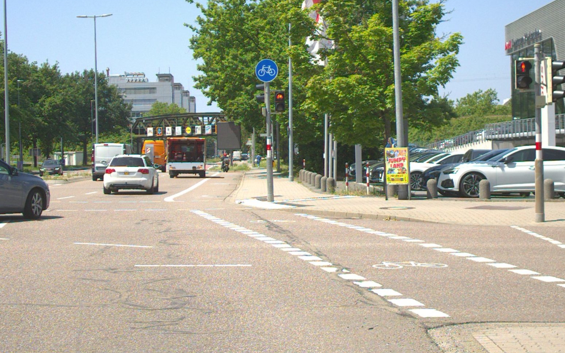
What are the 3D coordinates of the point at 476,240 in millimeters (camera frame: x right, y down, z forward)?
(2855, 939, 18456)

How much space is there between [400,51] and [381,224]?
11075mm

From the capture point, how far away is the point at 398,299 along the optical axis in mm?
11901

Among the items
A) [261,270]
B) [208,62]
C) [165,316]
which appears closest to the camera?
[165,316]

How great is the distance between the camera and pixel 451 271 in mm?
14303

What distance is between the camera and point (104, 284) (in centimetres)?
1311

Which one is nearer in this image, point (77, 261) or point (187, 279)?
point (187, 279)

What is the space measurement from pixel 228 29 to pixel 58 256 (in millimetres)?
51163

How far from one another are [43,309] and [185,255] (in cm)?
522

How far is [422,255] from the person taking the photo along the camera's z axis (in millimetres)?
16133

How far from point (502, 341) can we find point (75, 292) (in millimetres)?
4739

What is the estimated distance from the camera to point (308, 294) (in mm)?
12278

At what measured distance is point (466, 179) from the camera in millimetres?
32489

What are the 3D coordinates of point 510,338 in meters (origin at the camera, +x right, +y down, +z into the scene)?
(1.73, 1.22, 9.53)

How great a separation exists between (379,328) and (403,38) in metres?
22.8

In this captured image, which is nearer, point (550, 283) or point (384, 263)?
point (550, 283)

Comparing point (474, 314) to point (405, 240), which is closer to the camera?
point (474, 314)

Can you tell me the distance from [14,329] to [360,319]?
2868mm

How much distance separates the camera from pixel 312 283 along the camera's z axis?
1323 centimetres

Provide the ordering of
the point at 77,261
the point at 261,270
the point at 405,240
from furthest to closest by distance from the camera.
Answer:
1. the point at 405,240
2. the point at 77,261
3. the point at 261,270

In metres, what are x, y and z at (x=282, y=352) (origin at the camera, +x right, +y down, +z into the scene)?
(0.00, 1.25, 8.90)

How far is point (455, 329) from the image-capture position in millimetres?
10085

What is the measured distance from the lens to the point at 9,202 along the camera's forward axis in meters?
24.3
